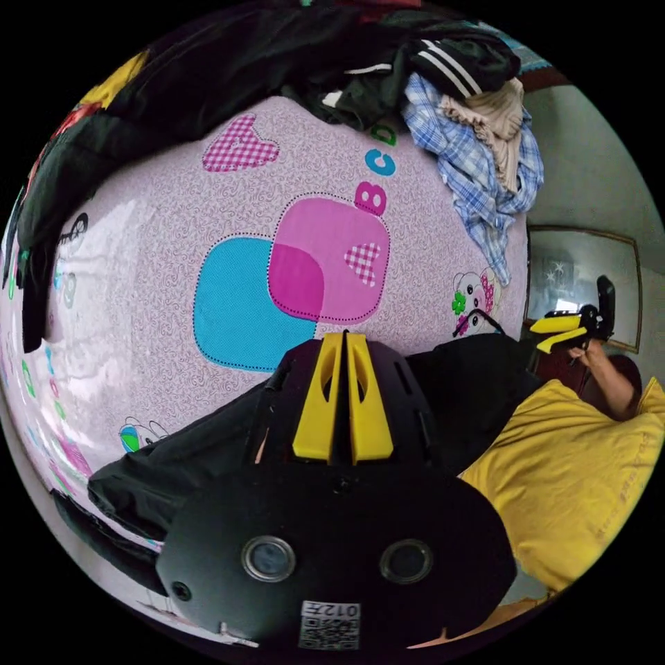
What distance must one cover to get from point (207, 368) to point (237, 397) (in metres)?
0.05

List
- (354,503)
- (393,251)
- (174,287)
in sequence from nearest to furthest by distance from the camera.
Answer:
(354,503) < (174,287) < (393,251)

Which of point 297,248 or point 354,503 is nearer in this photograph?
point 354,503

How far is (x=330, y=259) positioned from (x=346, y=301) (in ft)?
0.18

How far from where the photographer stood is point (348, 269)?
22.6 cm

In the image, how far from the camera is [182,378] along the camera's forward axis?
195 mm

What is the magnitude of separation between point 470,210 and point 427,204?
8.2 cm

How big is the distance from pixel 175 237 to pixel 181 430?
24.9 centimetres

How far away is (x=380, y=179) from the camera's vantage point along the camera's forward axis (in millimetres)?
211

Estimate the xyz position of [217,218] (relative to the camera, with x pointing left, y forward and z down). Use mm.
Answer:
(133, 172, -135)

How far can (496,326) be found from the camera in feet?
1.07

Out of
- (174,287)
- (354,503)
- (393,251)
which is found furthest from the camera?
(393,251)

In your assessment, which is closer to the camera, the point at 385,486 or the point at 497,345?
the point at 385,486

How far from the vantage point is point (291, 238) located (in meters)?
0.20

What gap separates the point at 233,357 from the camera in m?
0.21

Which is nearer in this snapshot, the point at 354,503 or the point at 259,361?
the point at 354,503

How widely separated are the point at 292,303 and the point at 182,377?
0.17 m

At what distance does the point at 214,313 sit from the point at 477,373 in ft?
1.25

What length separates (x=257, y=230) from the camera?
0.19 metres

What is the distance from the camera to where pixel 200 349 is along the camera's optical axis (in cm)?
19.7

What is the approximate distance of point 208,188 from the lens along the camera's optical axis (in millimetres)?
159

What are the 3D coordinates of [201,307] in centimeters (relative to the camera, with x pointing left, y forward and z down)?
(15.0, 18.9, -3.4)

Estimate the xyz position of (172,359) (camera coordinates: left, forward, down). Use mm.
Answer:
(196, 188, 26)
